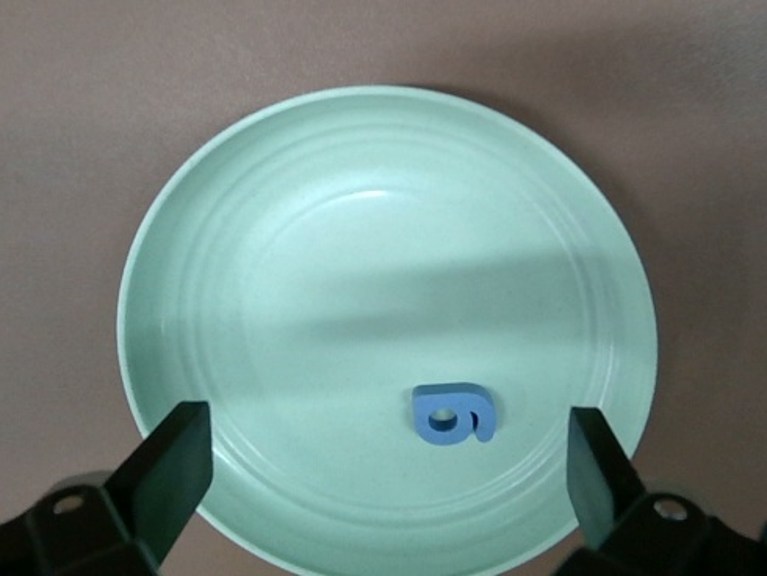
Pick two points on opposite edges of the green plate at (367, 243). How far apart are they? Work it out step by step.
Real size ≈ 19.6 cm
Edge pixels: (118, 331), (655, 331)
Size in the image = 655 − 118 = 537 px
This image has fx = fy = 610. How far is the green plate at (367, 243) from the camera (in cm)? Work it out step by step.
Depth = focal length × real size / size in the image = 610 × 19.6 / 537 = 22.3 cm
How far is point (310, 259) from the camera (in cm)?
23.8
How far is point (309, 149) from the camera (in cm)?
22.4
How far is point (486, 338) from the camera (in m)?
0.24
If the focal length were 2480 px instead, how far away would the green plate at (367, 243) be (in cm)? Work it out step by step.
Depth = focal length × real size / size in the image = 2480 × 19.6 / 537 = 90.5 cm
